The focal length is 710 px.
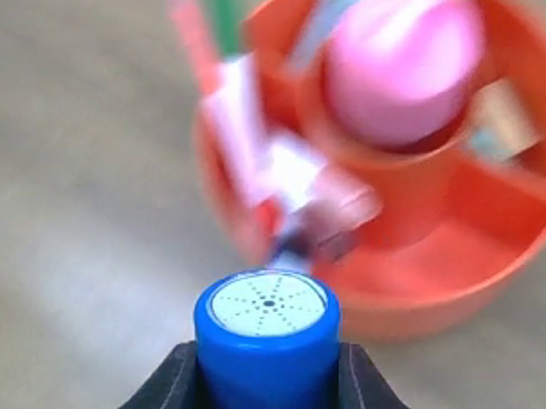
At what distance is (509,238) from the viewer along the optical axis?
0.299m

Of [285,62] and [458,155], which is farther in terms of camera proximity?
[285,62]

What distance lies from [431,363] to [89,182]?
202mm

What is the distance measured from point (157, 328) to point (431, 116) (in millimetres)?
187

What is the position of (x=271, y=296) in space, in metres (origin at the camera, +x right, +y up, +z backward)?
(0.000, -0.017, -0.133)

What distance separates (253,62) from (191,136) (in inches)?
4.22

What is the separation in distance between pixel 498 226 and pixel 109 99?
0.738 ft

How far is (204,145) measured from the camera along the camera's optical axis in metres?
0.282

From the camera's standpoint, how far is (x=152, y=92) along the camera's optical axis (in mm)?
402

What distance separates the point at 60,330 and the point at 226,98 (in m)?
0.156

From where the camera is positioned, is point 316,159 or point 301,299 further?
point 316,159

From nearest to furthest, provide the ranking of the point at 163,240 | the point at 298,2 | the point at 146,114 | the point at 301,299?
the point at 301,299 → the point at 298,2 → the point at 163,240 → the point at 146,114

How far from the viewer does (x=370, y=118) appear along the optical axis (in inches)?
9.06

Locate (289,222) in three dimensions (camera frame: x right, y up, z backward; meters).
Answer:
(0.006, -0.007, -0.262)

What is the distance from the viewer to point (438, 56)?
0.216m

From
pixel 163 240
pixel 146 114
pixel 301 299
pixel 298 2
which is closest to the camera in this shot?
pixel 301 299

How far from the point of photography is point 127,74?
409 millimetres

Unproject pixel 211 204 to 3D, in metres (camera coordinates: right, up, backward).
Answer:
(-0.032, -0.001, -0.373)

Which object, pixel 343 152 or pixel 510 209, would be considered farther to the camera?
pixel 510 209

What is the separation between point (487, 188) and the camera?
27.6 centimetres

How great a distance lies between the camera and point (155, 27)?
0.419 meters

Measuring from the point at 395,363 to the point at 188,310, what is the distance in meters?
0.105

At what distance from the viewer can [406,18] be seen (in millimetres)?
215
